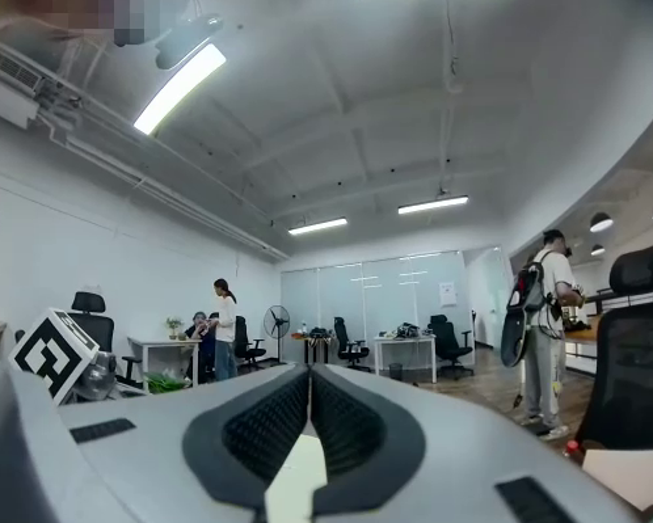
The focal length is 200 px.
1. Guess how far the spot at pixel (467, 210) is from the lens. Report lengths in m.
3.908
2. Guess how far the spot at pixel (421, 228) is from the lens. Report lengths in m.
4.191
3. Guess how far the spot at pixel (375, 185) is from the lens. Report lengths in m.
3.671
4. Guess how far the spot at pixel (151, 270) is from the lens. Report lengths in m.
2.334
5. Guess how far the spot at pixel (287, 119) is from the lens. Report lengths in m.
2.470
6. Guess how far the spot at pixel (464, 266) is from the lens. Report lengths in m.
3.678
